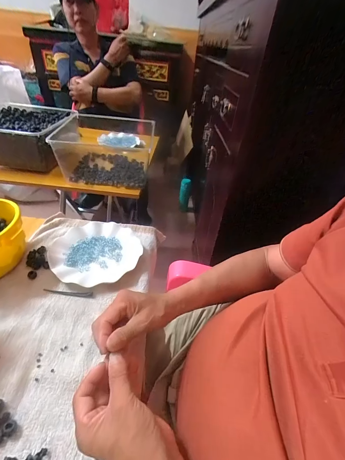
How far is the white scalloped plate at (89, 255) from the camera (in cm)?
50.7
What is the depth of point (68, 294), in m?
0.429
